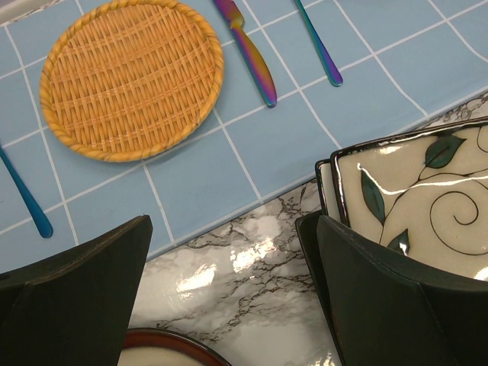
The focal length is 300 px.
### Do I correct left or right to get aligned with the spoon at (41, 220)?
[a] right
[b] left
[b]

### How far forward, along the gripper's axis, is the knife at (231, 13) from the tips of the jaws?
[a] 0.256 metres
[b] 0.174 metres
[c] 0.378 metres
[a]

### What is the lateral distance, with direction, from the gripper tips to the knife at (231, 13)?
0.009 metres to the left.

### In the direction the gripper is pointing, how far off is the spoon at (41, 220)?
[a] 0.069 metres
[b] 0.447 metres
[c] 0.129 metres
[d] 0.240 metres
[a]

